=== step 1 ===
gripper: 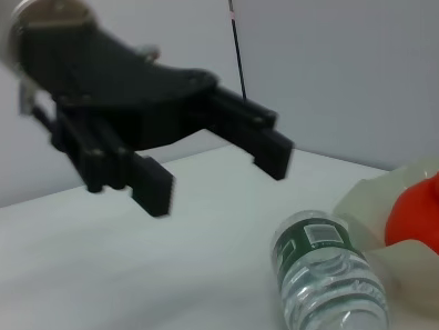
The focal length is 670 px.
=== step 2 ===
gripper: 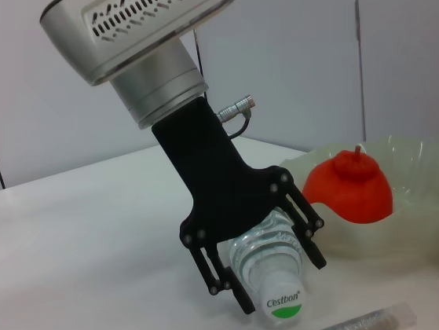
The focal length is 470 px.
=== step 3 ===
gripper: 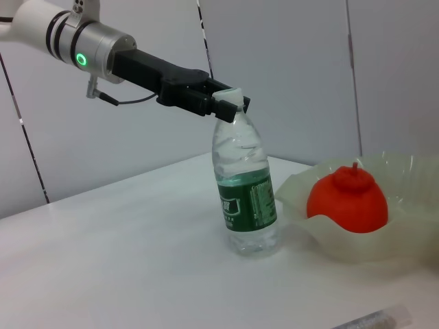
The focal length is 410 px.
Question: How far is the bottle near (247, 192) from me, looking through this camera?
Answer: 17.0 inches

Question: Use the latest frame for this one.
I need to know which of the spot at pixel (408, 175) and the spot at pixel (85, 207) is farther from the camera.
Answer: the spot at pixel (85, 207)

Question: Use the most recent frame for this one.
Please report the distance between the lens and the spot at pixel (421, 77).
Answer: 19.9 inches

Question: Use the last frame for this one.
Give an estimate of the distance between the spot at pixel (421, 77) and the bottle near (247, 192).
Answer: 10.4 inches

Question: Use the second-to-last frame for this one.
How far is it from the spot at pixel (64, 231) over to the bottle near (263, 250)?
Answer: 12.3 inches

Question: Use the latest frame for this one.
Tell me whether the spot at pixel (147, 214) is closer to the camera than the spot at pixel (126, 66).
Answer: no

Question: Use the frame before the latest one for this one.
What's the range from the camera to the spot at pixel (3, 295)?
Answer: 18.0 inches

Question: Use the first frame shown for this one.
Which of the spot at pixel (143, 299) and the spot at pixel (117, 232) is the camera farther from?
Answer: the spot at pixel (117, 232)

